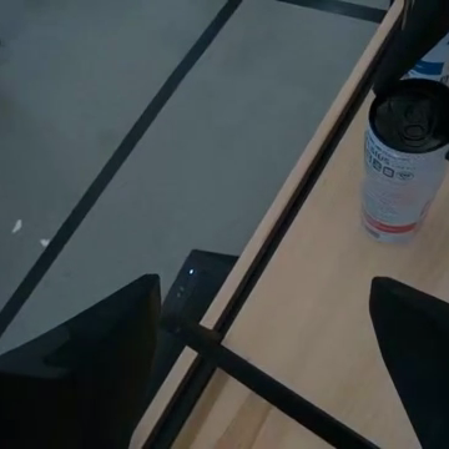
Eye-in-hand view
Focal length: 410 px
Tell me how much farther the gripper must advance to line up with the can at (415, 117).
The along-axis distance from the fingertips to the can at (415, 117) works out to 15.4 cm.
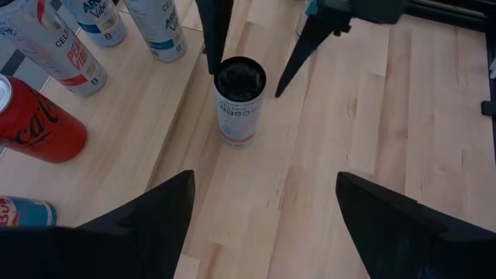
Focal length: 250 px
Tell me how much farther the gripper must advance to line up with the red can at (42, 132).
The along-axis distance from the fingertips to the red can at (42, 132) works out to 15.2 cm.
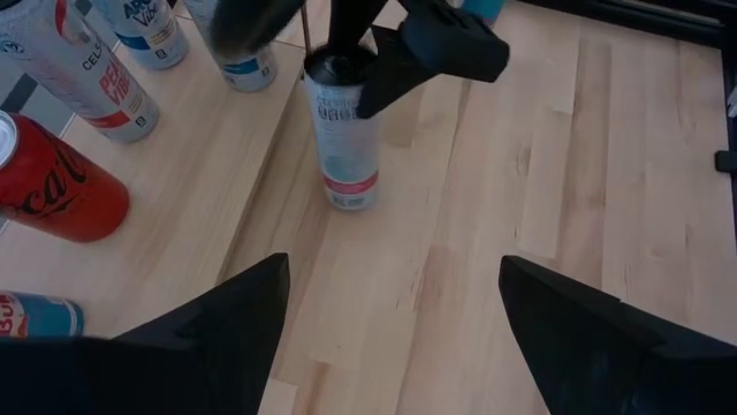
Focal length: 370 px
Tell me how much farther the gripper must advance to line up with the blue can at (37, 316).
The along-axis distance from the fingertips to the blue can at (37, 316) works out to 12.3 cm.
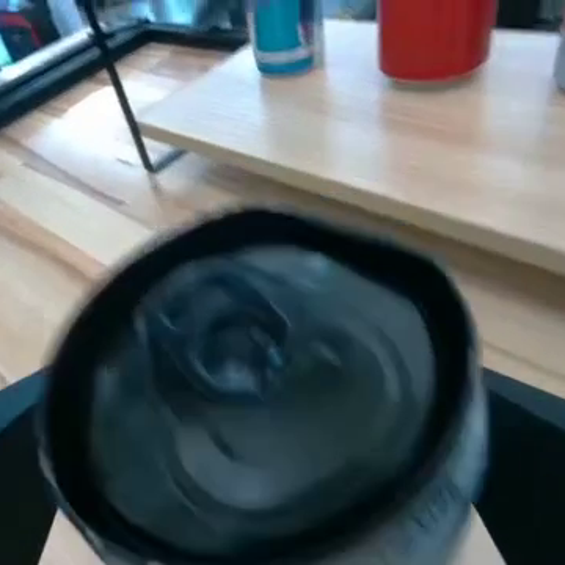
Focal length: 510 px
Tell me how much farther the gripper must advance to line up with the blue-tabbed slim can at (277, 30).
The along-axis distance from the fingertips to the blue-tabbed slim can at (277, 30) works out to 29.4 cm.
